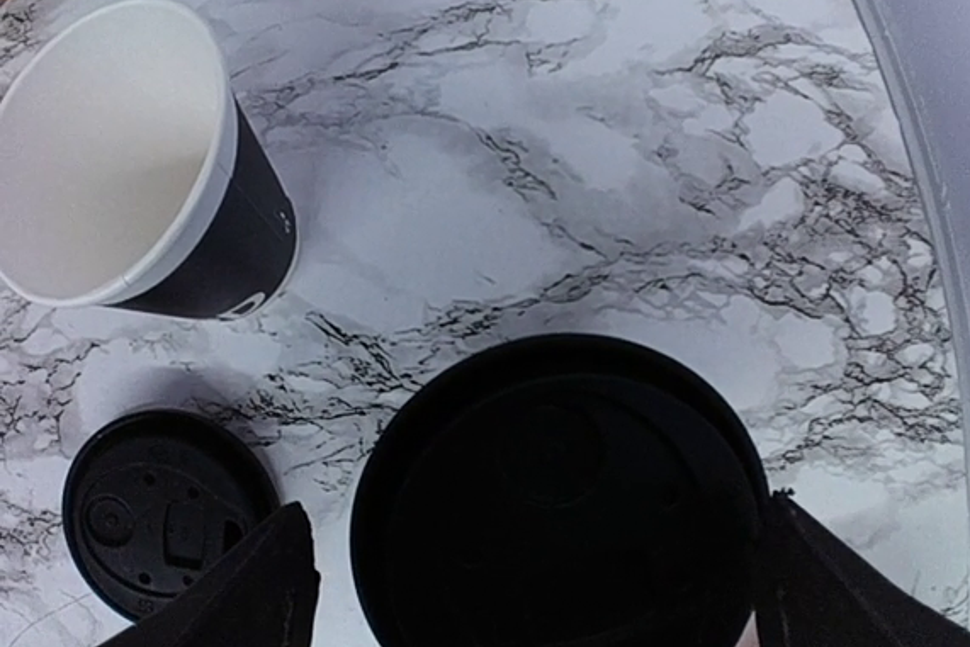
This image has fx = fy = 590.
Which side of the cup is its near side to the gripper, left or right, as the camera sees it?
(1) left (2) right
2
After turning the picture upside down, would the cup end up nearer the top edge than the lid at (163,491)?
(1) no (2) yes
1
From the wrist camera's view, if the gripper slides right, is it moving away from or toward the lid?
(1) away from (2) toward
1
If the goal is to get the lid nearer the photo's vertical midline, should I tap its right or left side?
(1) right (2) left
2
The cup would fall on which page of a book spread, left or right, if the image is printed as-is?
(1) left (2) right
1
